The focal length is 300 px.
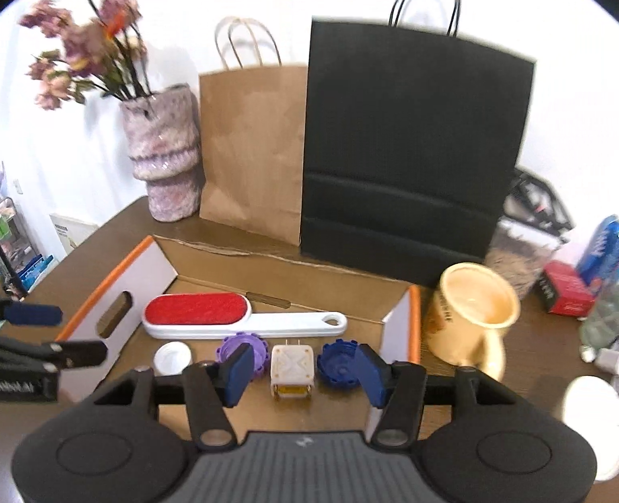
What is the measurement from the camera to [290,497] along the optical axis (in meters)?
0.036

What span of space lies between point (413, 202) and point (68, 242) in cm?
131.9

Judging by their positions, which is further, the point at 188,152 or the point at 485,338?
the point at 188,152

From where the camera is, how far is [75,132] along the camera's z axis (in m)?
0.618

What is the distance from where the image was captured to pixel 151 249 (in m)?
0.352

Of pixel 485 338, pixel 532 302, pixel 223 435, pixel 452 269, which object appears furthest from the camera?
pixel 532 302

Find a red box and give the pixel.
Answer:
(566,288)

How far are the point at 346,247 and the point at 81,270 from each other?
447 millimetres

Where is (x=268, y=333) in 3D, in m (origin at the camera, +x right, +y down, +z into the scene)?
(-0.043, 0.086, 0.307)

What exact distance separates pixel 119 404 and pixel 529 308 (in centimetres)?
48.8

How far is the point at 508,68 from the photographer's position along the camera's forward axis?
21.4 cm

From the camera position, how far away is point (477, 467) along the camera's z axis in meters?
0.039

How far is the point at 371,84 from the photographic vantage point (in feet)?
0.940

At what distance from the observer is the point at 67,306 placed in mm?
344

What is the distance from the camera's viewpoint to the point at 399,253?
387 mm

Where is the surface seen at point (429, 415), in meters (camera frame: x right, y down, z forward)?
(0.117, 0.155, 0.240)

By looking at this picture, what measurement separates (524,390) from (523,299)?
0.168m

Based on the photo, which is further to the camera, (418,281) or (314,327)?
(418,281)
